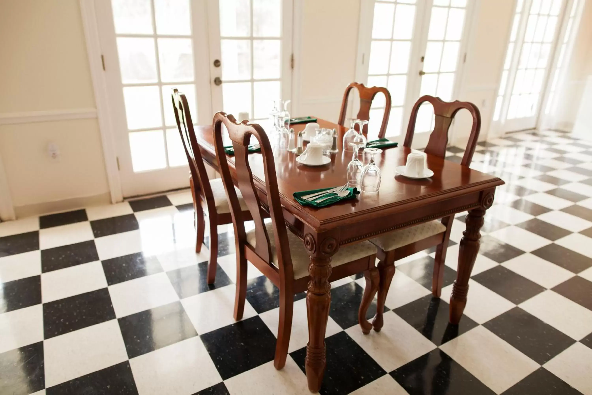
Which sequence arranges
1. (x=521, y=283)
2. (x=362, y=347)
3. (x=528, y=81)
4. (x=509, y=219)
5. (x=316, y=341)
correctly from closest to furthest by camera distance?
(x=316, y=341) → (x=362, y=347) → (x=521, y=283) → (x=509, y=219) → (x=528, y=81)

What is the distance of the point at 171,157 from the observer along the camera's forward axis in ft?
10.7

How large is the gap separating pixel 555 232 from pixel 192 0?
306cm

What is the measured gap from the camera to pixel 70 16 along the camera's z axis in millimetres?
2584

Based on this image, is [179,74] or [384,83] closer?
[179,74]

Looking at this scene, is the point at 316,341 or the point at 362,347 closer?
the point at 316,341

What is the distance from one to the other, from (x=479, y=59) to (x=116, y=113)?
13.0 feet

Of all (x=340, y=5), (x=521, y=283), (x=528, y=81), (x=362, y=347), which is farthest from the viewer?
(x=528, y=81)

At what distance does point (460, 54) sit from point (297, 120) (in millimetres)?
2930

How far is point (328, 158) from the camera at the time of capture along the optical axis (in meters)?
1.79

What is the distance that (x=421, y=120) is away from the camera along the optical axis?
182 inches

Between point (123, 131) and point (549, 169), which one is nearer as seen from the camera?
point (123, 131)

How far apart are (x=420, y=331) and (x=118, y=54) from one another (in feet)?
8.53

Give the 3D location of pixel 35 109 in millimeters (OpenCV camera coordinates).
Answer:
(-1723, -583, 2668)

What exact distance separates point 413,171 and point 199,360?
3.80 feet

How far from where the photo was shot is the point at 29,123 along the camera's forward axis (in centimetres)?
268

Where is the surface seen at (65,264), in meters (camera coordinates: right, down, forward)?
(-1.33, 0.38, 2.32)

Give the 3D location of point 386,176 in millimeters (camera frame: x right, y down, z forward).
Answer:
(367, -87, 1641)

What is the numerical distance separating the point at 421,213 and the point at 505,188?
8.37ft

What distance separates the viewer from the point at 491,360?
1.71 metres

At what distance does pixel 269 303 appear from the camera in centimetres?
203

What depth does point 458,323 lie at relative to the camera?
1904 mm

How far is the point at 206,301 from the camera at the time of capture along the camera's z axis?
6.67 ft
